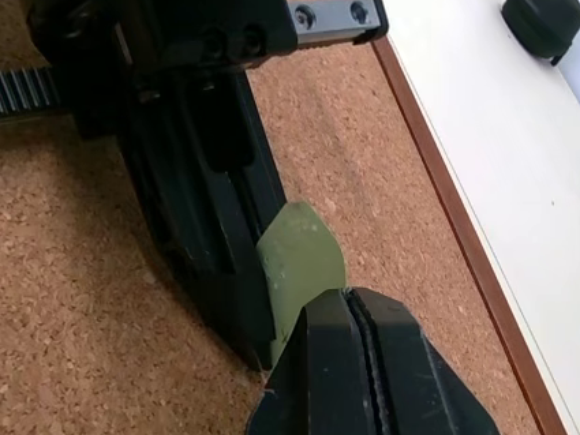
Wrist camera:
Operator: Does point x=375, y=357 appear closer to the camera than point x=22, y=127 in this picture? Format: JSON
Robot: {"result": true}
Operator: What distance separates point x=34, y=342 from the camera? Use centimeters. Format: JSON
Robot: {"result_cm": 11.1}
Operator: Does the gap between the lens and point x=169, y=295 exceed 31 cm? Format: JSON
Robot: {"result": false}
